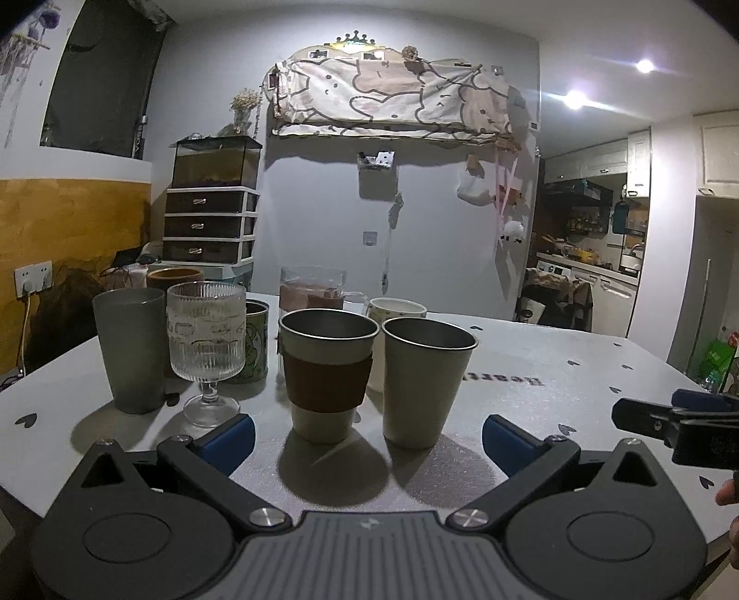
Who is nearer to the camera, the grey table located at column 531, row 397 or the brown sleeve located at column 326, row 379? The brown sleeve.
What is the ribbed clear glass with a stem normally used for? Holding drinks.
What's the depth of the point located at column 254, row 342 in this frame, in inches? About 15.0 inches.
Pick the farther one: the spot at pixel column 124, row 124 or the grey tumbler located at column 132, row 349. The spot at pixel column 124, row 124.
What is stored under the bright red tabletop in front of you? The tabletop is white, not red.
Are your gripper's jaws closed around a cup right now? No, your jaws are open and holding nothing.
